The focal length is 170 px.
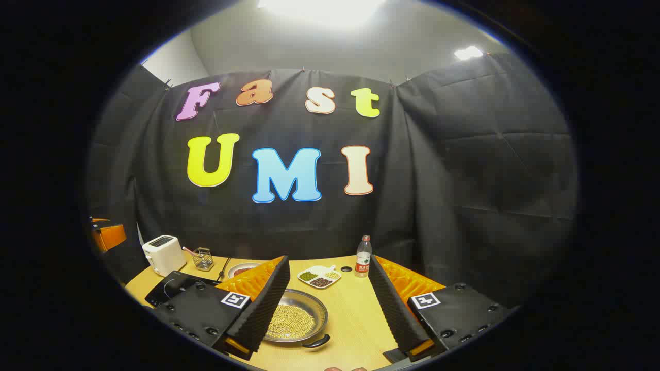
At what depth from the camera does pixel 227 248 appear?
0.735 metres

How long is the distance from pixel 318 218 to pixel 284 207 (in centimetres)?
18.7

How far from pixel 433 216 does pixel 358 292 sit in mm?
572

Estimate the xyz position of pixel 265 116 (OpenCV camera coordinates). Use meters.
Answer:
(-0.352, -0.442, 0.758)

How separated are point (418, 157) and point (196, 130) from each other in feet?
4.268

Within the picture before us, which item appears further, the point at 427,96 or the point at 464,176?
the point at 427,96

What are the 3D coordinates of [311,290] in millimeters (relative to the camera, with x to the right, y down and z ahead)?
(-76, 439, 523)

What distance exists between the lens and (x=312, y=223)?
843 millimetres

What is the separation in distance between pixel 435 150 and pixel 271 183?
0.901 metres

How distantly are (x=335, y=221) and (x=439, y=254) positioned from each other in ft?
1.976

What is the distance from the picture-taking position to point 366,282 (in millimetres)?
568

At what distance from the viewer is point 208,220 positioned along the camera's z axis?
698 millimetres

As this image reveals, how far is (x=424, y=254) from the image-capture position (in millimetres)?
739

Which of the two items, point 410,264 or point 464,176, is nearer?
point 464,176

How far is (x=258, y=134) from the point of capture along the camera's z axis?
75.4cm

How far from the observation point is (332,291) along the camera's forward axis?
517mm

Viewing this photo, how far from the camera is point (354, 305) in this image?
1.390 ft

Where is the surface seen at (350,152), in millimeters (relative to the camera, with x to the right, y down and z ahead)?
(103, -229, 884)

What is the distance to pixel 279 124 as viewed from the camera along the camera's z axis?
0.782 m

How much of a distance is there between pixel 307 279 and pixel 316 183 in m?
0.523
